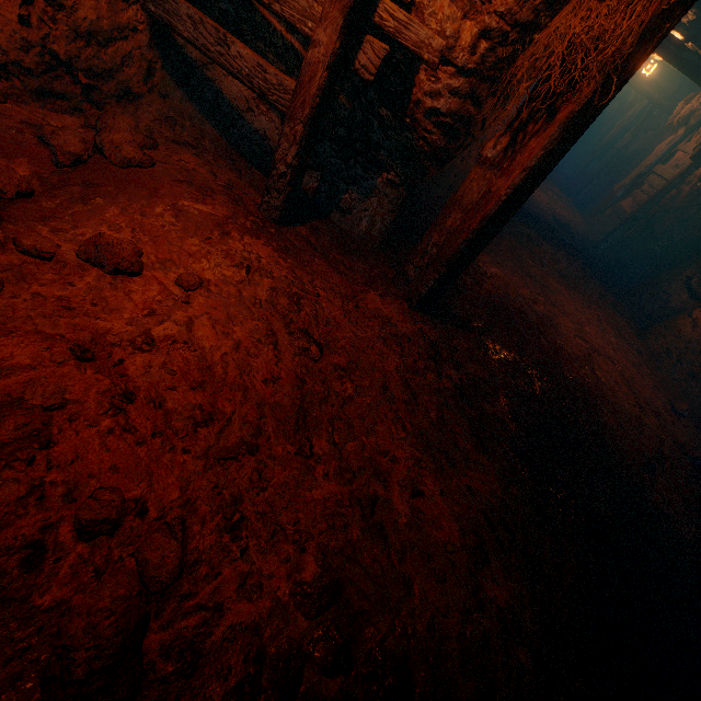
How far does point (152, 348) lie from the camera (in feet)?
6.46

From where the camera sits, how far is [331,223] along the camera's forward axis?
3.95m

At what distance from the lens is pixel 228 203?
2.95 m

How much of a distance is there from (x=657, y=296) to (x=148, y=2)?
9.23m

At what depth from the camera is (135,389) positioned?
1.82 m

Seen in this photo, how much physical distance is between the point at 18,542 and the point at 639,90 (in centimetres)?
1884

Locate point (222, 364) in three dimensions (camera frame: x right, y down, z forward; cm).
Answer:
(-77, 8, 211)

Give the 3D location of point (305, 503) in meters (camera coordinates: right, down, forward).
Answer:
(-0.25, 0.83, 1.91)

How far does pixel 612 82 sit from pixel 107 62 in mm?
3824

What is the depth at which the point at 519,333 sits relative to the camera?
423cm

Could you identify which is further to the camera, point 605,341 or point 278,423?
point 605,341

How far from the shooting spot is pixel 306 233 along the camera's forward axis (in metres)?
3.57

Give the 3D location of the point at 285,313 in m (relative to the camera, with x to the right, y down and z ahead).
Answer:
(-0.49, -0.27, 2.62)

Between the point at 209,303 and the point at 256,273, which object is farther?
the point at 256,273

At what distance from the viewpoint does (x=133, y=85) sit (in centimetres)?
324

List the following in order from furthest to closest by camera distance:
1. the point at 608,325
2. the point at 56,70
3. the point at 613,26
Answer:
the point at 608,325 > the point at 56,70 > the point at 613,26

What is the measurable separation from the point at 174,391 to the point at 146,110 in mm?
3104

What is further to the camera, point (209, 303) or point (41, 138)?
point (41, 138)

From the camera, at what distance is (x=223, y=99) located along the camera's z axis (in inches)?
138

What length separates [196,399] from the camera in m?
1.95

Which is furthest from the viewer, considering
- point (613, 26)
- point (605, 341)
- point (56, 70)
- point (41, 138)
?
point (605, 341)

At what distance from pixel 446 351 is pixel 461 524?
1.63 m

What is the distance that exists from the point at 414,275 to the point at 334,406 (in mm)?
1604
